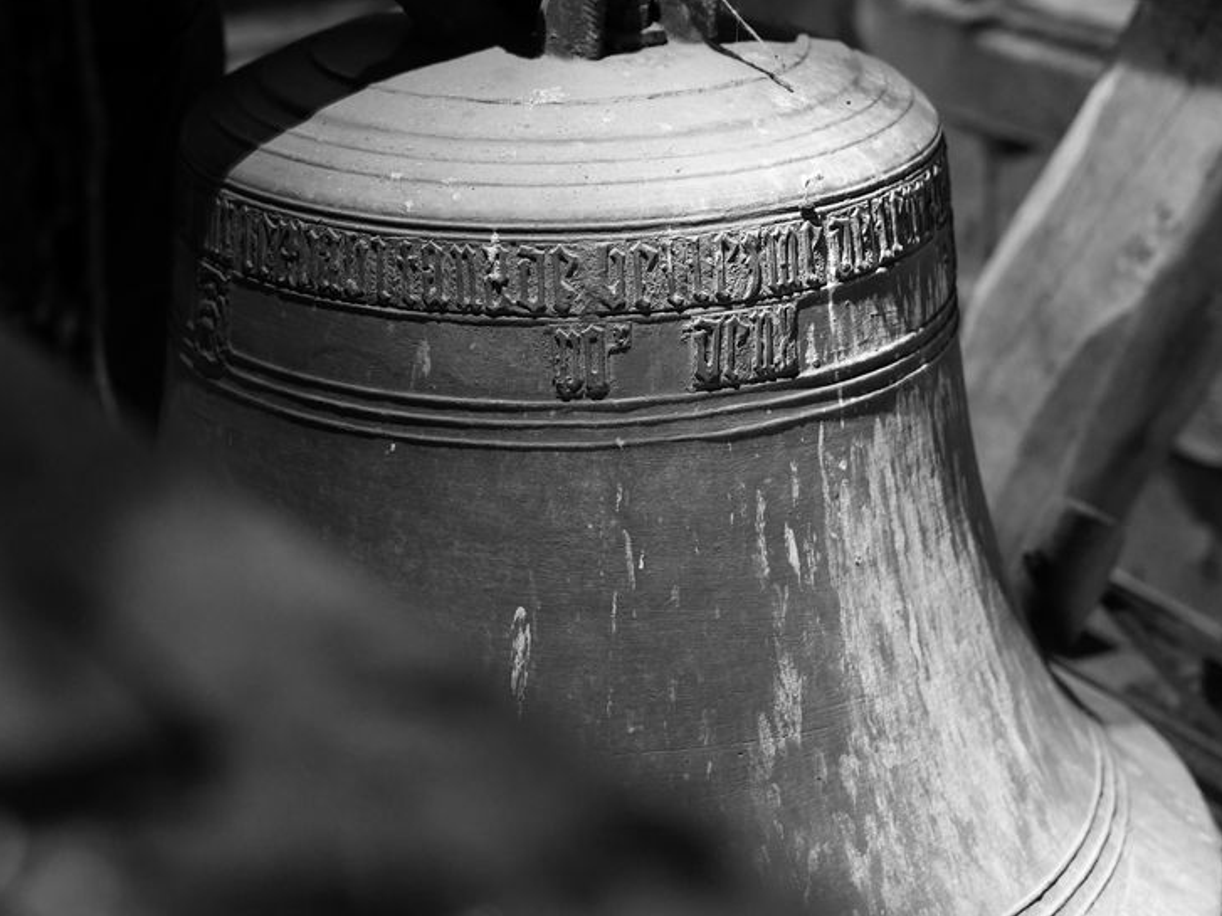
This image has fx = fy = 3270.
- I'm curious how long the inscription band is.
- 0.45 m
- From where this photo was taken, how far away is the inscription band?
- 1.96 m
